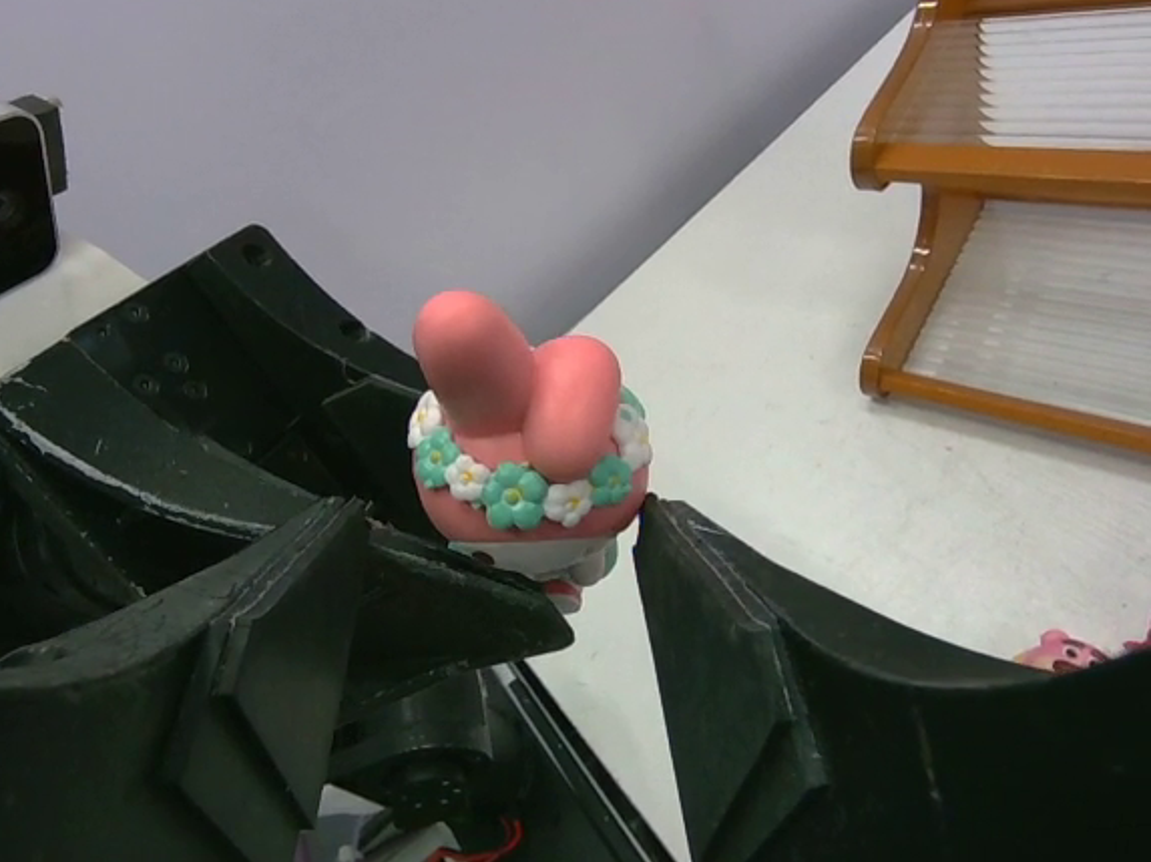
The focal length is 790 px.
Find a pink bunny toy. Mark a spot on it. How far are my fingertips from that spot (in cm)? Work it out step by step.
Where the fingertips would meet: at (488, 484), depth ~ 14.9 cm
Pink bunny toy: at (529, 439), depth ~ 12.9 cm
Forward = object depth - fingertip depth = 12.9 - 14.9 = -2.0 cm
Right of the fingertips ~ 0.7 cm
Down from the fingertips ~ -1.0 cm
Straight-line distance = sqrt(forward**2 + right**2 + down**2) = sqrt((-2.0)**2 + 0.7**2 + (-1.0)**2) = 2.3 cm
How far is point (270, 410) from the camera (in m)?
0.21
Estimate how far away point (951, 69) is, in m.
0.41
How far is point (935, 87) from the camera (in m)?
0.41
